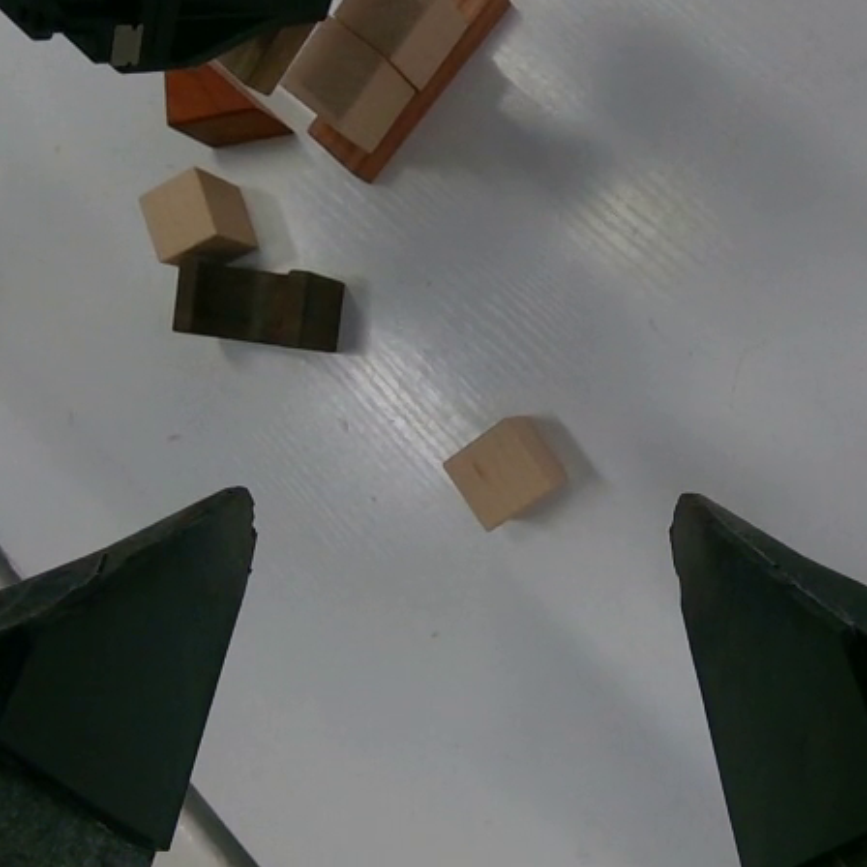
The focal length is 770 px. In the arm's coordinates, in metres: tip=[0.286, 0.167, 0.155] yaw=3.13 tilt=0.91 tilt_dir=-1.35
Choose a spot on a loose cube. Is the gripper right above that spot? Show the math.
Loose cube: at (508, 473)
Spot straight below the gripper: (586, 464)
Gap right in the image ≈ -0.022 m
Gap up in the image ≈ -0.002 m
Image right, in the arm's axes = (cos(yaw), sin(yaw)) = (cos(3.13), sin(3.13)) = (-1.000, 0.012)
Image up, in the arm's axes = (-sin(yaw), cos(yaw)) = (-0.012, -1.000)
Move = gap right × image right + gap up × image up = -0.022 × (-1.000, 0.012) + (-0.002) × (-0.012, -1.000) = (0.022, 0.002) m
Target = tip + move = (0.286, 0.167) + (0.022, 0.002) = (0.308, 0.169) m
Distance to move = √(0.022² + 0.002²) = 0.022 m
Lined up (within 0.02 m)? 0.022 ≥ 0.02, so no
